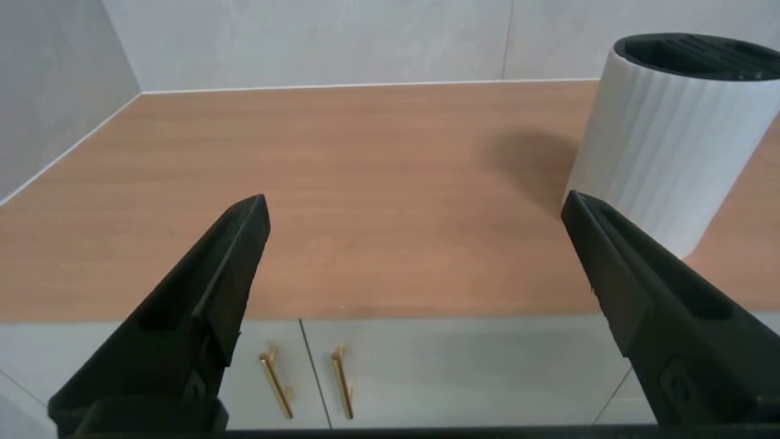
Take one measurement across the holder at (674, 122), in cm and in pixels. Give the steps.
True span ≈ 14.9 cm
Edges: (600, 79), (744, 163)
Apparent span = √((744 − 600)² + (163 − 79)²) = 167 px
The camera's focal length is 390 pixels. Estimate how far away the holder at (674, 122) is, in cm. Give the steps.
Distance from the camera = focal length × true span ÷ apparent span = 390 × 14.9 ÷ 167 = 34.8 cm
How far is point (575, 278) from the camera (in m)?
0.407
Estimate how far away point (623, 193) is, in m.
0.392
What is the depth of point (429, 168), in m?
0.571
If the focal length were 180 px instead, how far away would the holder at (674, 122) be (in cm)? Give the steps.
Distance from the camera = focal length × true span ÷ apparent span = 180 × 14.9 ÷ 167 = 16.1 cm
